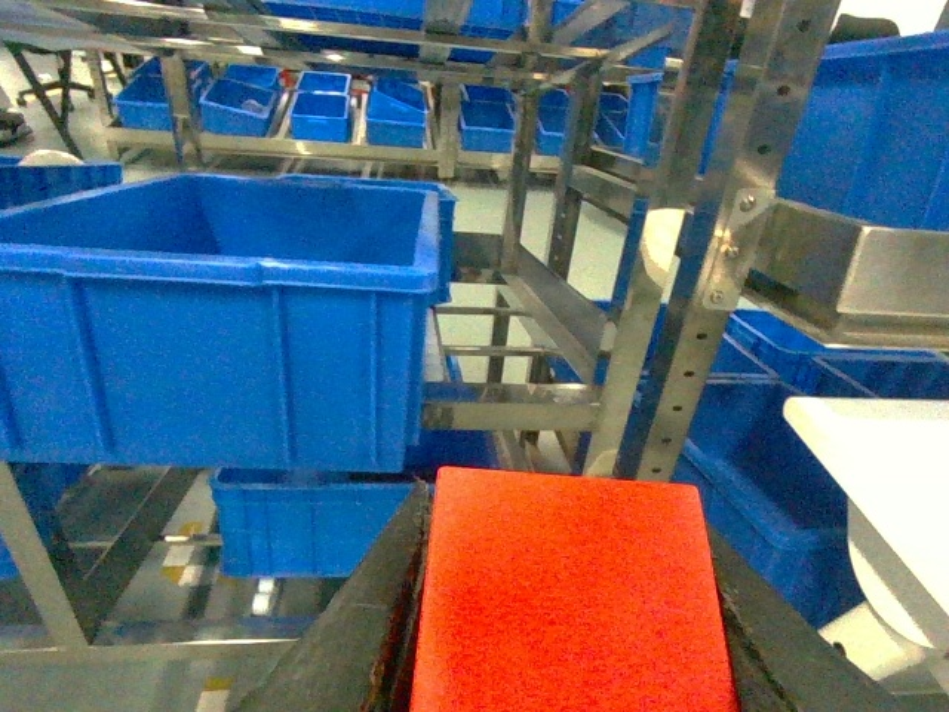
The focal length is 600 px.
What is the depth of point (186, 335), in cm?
40.2
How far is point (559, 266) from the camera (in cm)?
125.1
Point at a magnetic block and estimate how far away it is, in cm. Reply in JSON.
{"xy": [571, 610], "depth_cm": 6.8}
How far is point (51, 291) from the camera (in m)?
0.38
